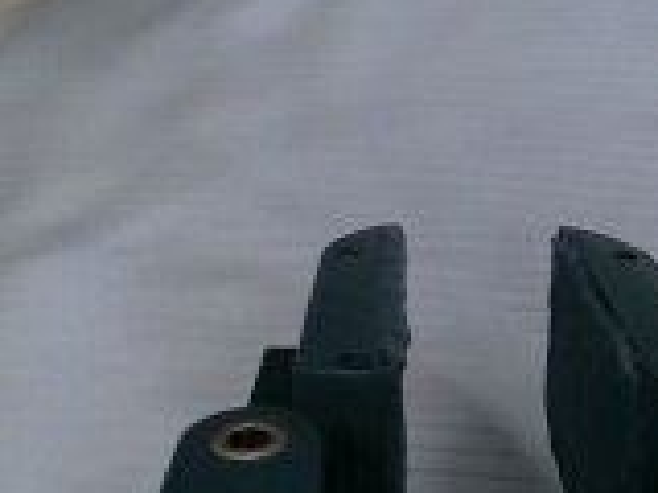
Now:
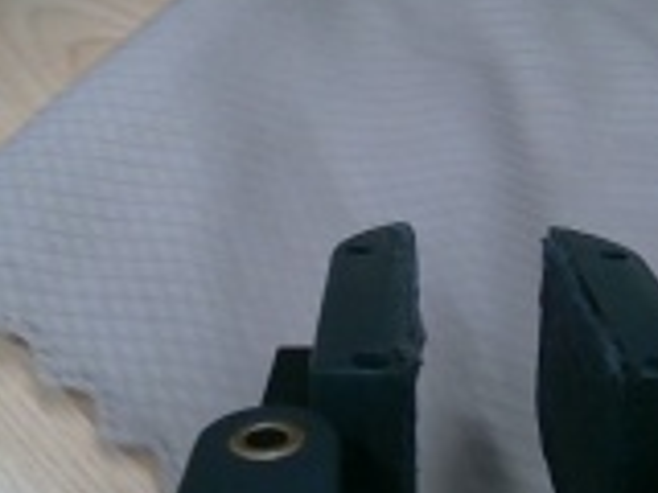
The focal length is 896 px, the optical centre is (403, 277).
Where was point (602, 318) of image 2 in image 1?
on the gripper
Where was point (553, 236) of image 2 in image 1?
on the gripper
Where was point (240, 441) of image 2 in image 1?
on the gripper
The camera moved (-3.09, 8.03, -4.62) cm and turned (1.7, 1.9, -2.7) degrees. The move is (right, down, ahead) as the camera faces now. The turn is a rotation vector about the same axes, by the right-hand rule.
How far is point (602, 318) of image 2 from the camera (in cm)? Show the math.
Match in image 1: it moves with the camera, so can't triangulate
Depth ≈ 8.4 cm
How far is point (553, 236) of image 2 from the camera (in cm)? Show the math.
Match in image 1: it moves with the camera, so can't triangulate
Depth ≈ 10.3 cm
